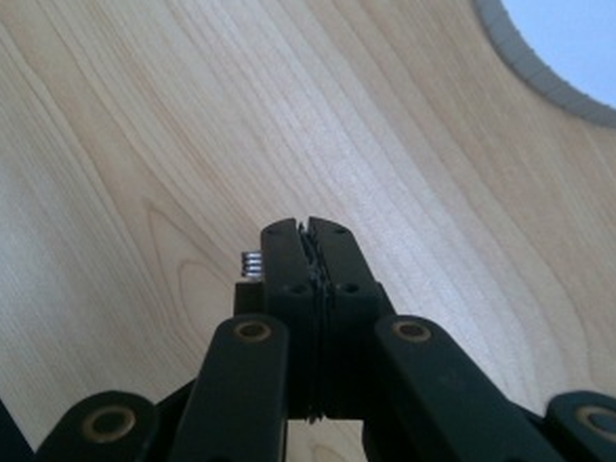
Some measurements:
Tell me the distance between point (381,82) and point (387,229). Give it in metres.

~0.067 m

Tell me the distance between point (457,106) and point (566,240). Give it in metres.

~0.079 m

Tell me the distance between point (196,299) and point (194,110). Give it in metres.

~0.085 m

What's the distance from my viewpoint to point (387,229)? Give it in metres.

~0.210 m

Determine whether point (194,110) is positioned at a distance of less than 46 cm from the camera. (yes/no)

yes

